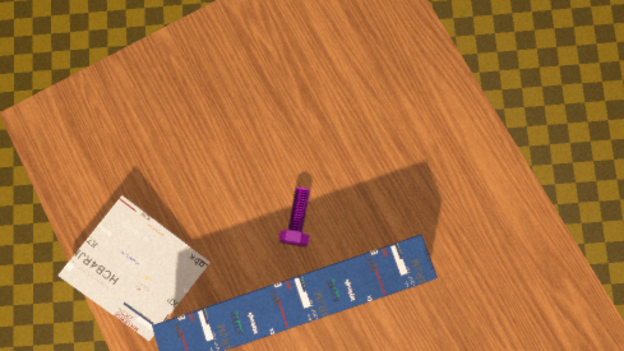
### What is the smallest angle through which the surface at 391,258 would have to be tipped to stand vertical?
90 deg.

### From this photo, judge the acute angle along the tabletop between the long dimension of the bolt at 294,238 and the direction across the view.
80 deg.

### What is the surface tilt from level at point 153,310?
20 deg.

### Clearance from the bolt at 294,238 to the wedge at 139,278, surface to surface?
5.4 centimeters.

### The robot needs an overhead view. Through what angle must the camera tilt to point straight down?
11 deg.

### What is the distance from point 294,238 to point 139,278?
11.7 centimeters.

